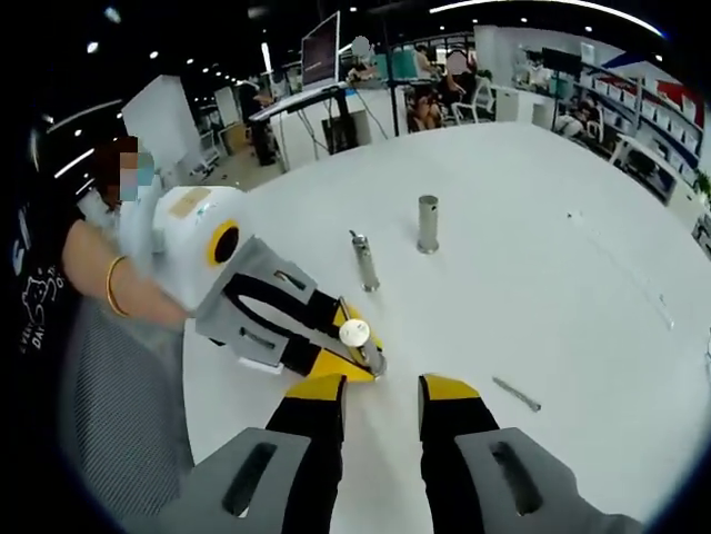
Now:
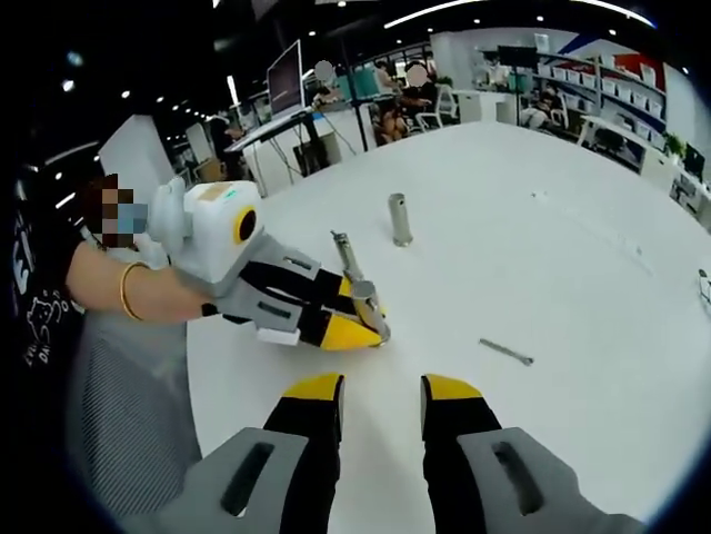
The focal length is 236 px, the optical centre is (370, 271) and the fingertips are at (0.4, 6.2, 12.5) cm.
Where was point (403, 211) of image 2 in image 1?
[433, 216]
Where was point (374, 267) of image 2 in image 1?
[394, 273]
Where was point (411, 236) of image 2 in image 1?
[437, 244]
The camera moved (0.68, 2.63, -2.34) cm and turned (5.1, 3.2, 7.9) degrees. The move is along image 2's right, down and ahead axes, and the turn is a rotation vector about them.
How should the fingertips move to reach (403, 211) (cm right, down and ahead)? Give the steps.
Match in image 1: (433, 216)
Lens distortion: small
With the camera's turn undone = (433, 216) rotated by (-5.1, -3.2, -7.9) degrees = (412, 231)
Parallax in y = 231 - 211 = 20 px
Pixels from centre = 231 - 271 = -40 px
Depth = (focal length × move down - pixels from centre × move ahead) / parallax = (236 × 2.63 - (-40) × (-2.34)) / 20 = (620.68 - 93.6) / 20 = 527.08 / 20 = 26.4 cm
Right of the camera ≈ 3.8 cm
Down from the camera ≈ -6.9 cm
From the fingertips = (right, down, depth) - fingertips = (3.8, -6.9, 26.4) - (0.4, 6.2, 12.5) = (3.4, -13.1, 13.9) cm
If I closed now, would that point be between the fingertips? no
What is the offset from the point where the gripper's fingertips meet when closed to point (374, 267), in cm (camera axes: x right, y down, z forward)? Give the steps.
Match in image 1: (394, 273)
Lens distortion: small
With the camera's turn undone = (394, 273) rotated by (-5.1, -3.2, -7.9) degrees = (382, 292)
Parallax in y = 292 - 267 = 25 px
Pixels from centre = 292 - 271 = 21 px
Depth = (focal length × move down - pixels from centre × move ahead) / parallax = (236 × 2.63 - 21 × (-2.34)) / 25 = (620.68 - (-49.14)) / 25 = 669.82 / 25 = 26.8 cm
Right of the camera = (x - centre x) × depth / focal length = (374 - 370) × 26.8 / 236 = 0.5 cm
Down from the camera = (y - centre y) × depth / focal length = (267 - 271) × 26.8 / 236 = -0.5 cm
From the fingertips = (right, down, depth) - fingertips = (0.5, -0.5, 26.8) - (0.4, 6.2, 12.5) = (0.1, -6.7, 14.3) cm
If I closed now, would that point be between the fingertips? no
